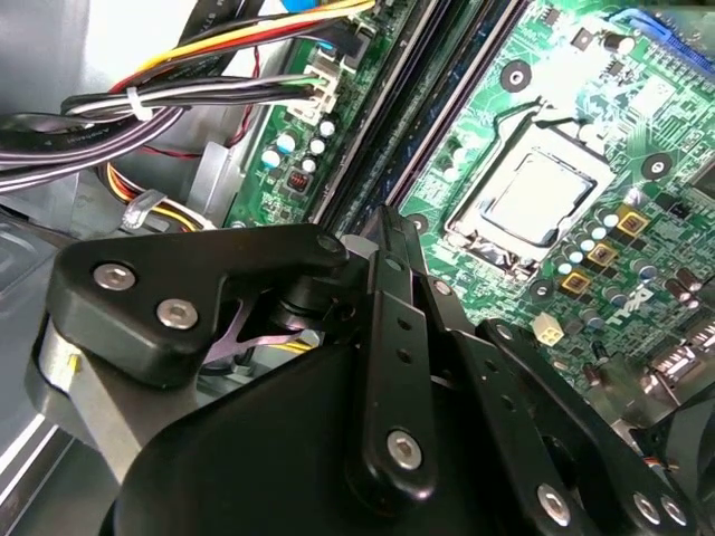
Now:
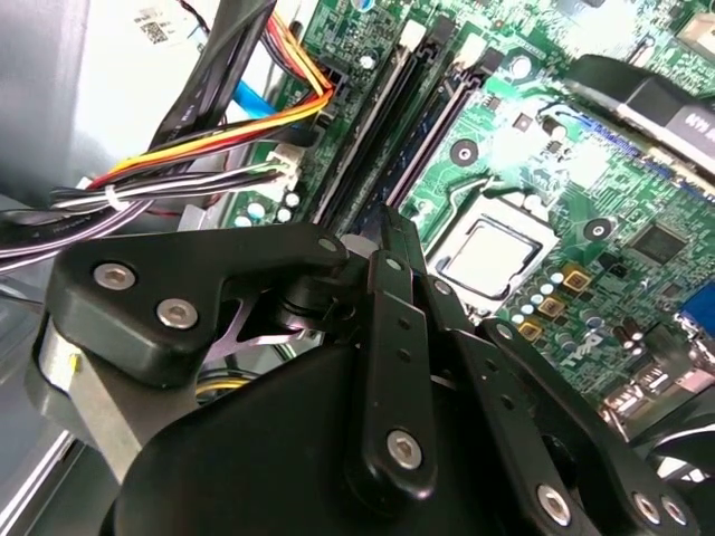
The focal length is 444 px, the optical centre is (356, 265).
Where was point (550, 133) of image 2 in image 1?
[614, 49]
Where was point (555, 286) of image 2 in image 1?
[608, 231]
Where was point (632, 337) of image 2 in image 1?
[690, 288]
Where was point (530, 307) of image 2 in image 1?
[579, 255]
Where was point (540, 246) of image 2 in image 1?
[594, 184]
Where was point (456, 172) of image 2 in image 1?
[505, 99]
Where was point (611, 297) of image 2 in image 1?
[666, 245]
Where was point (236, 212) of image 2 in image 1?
[262, 149]
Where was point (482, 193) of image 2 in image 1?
[533, 123]
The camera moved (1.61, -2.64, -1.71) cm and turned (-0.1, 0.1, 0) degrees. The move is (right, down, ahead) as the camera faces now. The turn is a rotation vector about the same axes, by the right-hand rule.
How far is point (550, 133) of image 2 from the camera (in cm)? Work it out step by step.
In image 1: (614, 49)
Lens distortion: small
With the camera's turn undone = (614, 49) rotated by (0.1, -0.1, 0) degrees = (613, 48)
Parallax in y = 48 − 133 = -85 px
Pixels from centre = 48 − 265 = -217 px
Depth = (focal length × move down − pixels from centre × move ahead) ÷ parallax = (444 × (-2.64) − (-217) × (-1.71)) ÷ (-85) = (-1172.16 − 371.07) ÷ (-85) = -1543.23 ÷ (-85) = 18.2 cm
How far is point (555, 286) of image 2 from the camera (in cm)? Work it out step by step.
In image 1: (608, 231)
Lens distortion: small
With the camera's turn undone = (608, 231) rotated by (0.1, -0.1, 0) degrees = (607, 230)
Parallax in y = 230 − 286 = -56 px
Pixels from centre = 230 − 265 = -35 px
Depth = (focal length × move down − pixels from centre × move ahead) ÷ parallax = (444 × (-2.64) − (-35) × (-1.71)) ÷ (-56) = (-1172.16 − 59.85) ÷ (-56) = -1232.01 ÷ (-56) = 22.0 cm
